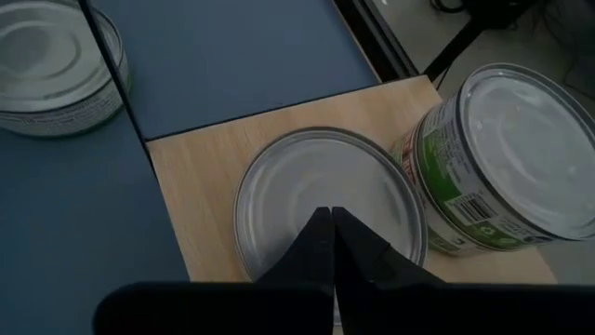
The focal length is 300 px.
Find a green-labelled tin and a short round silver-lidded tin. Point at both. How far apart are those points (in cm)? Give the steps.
Green-labelled tin: pixel (505, 152), depth ≈ 12.4 cm
Short round silver-lidded tin: pixel (323, 167), depth ≈ 13.6 cm
Offset in the image plane ≈ 7.5 cm
Depth offset = 13.6 - 12.4 = 1.2 cm
Straight-line distance = sqrt(offset in the image plane^2 + depth offset^2) = sqrt(7.5^2 + 1.2^2) = 7.6 cm
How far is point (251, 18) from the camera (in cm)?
26.2
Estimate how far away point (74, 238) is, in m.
0.164
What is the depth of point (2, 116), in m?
0.156
